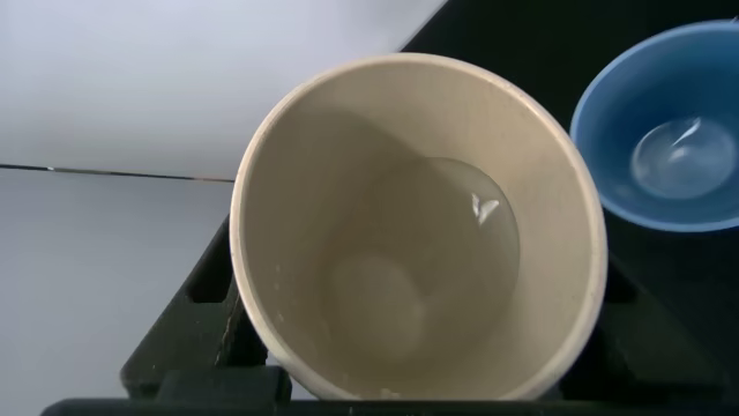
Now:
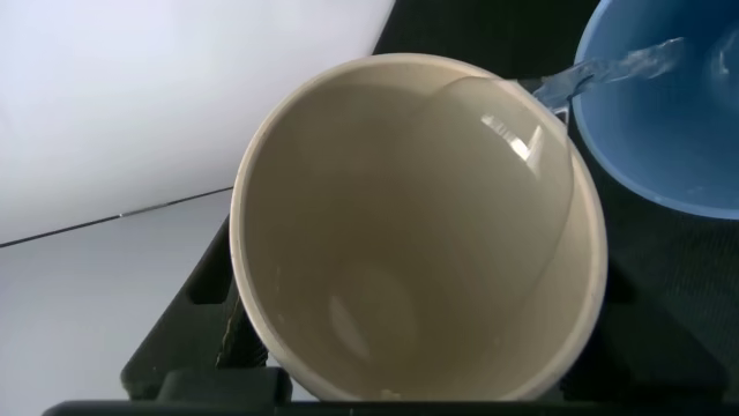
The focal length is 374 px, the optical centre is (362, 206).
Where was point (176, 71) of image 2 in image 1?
[192, 37]
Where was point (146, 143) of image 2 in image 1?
[123, 98]
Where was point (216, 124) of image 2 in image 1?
[201, 104]
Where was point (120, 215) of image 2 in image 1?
[49, 168]
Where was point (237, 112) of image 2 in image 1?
[226, 100]
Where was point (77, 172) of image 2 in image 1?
[30, 102]
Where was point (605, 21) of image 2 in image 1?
[602, 84]
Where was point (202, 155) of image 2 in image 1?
[171, 132]
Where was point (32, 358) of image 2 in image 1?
out of view
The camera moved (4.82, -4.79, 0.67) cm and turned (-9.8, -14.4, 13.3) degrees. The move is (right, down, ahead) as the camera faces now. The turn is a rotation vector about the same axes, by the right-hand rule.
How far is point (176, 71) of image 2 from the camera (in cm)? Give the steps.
Same point in image 1: (192, 37)
Lens distortion: small
With the camera's turn undone = (192, 37) rotated by (9.8, 14.4, -13.3) degrees = (246, 8)
Shift in x = 246 - 176 = 70 px
Pixels from centre = 246 - 362 = -116 px
Depth = (focal length · move right - pixels from centre · move ahead) / shift = (374 · 4.82 - (-116) · 0.67) / 70 = (1802.68 - (-77.72)) / 70 = 1880.4 / 70 = 26.9 cm
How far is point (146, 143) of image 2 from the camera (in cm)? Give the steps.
Same point in image 1: (123, 98)
Lens distortion: small
With the camera's turn undone = (123, 98) rotated by (9.8, 14.4, -13.3) degrees = (207, 88)
Shift in x = 207 - 146 = 61 px
Pixels from centre = 207 - 362 = -155 px
Depth = (focal length · move right - pixels from centre · move ahead) / shift = (374 · 4.82 - (-155) · 0.67) / 61 = (1802.68 - (-103.85)) / 61 = 1906.53 / 61 = 31.3 cm
